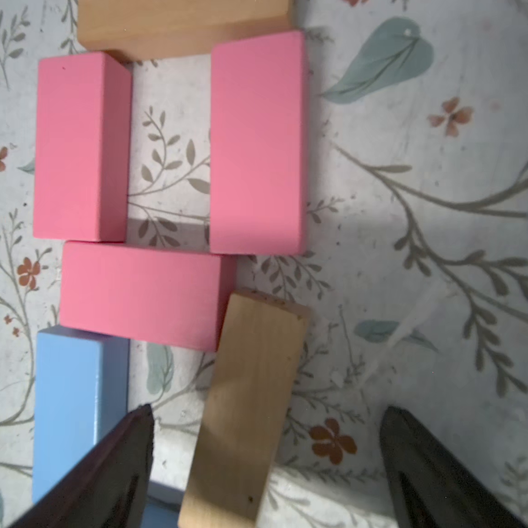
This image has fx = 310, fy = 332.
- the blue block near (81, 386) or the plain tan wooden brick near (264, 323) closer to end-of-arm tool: The plain tan wooden brick.
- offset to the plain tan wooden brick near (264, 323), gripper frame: Left: 3 mm, up: 30 mm, forward: 10 mm.
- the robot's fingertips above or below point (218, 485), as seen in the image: Above.
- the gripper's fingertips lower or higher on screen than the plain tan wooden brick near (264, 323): Lower.
